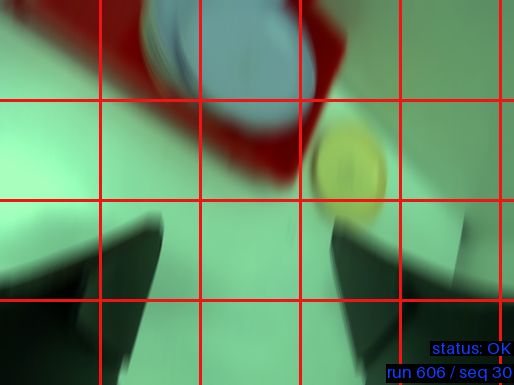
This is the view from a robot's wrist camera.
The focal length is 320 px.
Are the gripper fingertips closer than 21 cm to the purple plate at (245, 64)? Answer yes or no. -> no
